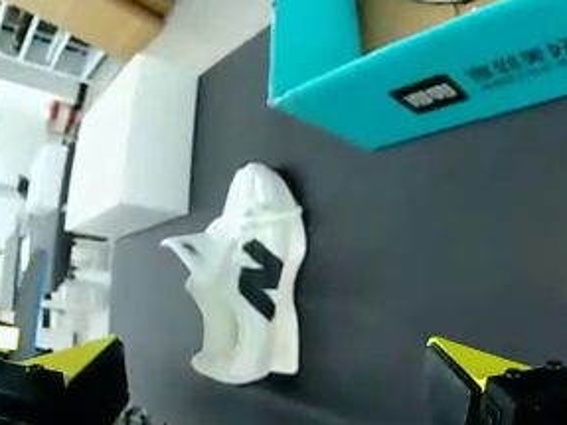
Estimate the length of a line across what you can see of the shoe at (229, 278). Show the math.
Physical span ~ 14.8 cm
Endpoints: (186, 290), (301, 261)
Span in the image = sqrt((301 - 186)**2 + (290 - 261)**2) = 119 px
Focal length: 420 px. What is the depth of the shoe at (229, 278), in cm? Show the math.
Depth = focal length * physical span / span in the image = 420 * 14.8 / 119 = 52.2 cm
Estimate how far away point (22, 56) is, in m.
4.210
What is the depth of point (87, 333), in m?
3.352
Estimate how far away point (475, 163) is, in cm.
37.7
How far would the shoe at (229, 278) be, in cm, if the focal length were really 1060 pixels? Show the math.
Depth = focal length * physical span / span in the image = 1060 * 14.8 / 119 = 131.8 cm
